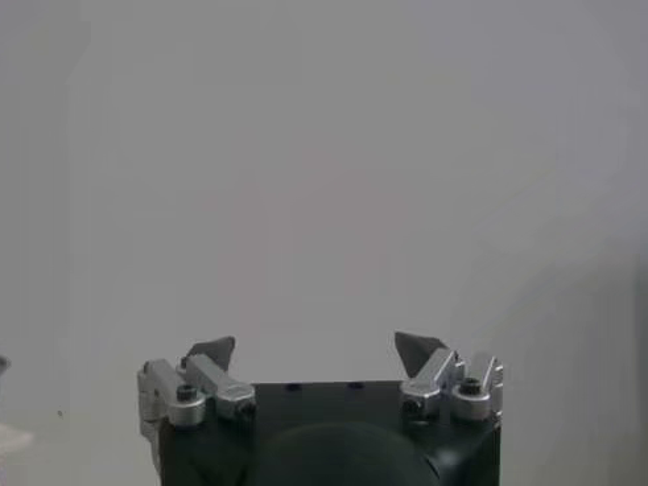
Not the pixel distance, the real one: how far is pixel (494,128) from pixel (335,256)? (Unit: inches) 11.2
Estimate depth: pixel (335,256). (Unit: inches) 22.5
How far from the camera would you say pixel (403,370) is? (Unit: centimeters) 56.2
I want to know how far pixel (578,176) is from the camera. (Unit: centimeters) 61.9
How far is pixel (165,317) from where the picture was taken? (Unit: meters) 0.544
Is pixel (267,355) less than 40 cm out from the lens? No
